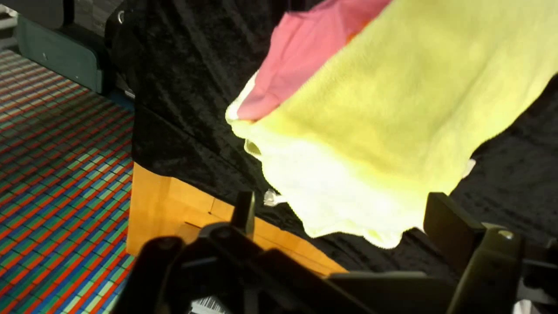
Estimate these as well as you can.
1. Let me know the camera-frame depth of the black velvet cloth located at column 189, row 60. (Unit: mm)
392 millimetres.
